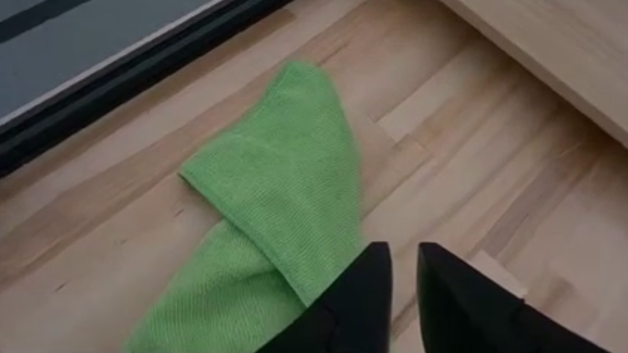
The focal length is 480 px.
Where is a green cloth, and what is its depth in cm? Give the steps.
Position in the image: (274, 172)
Edge pixels: (128, 349), (350, 134)
Size in the image = √((350 − 128)² + (349 − 134)²) = 309 px
True size ≈ 18.8 cm
Depth = focal length × true size ÷ size in the image = 480 × 18.8 ÷ 309 = 29.2 cm
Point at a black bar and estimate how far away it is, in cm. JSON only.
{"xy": [20, 142], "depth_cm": 31.2}
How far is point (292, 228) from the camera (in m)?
0.28
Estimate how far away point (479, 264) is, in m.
0.34
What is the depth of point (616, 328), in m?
0.33
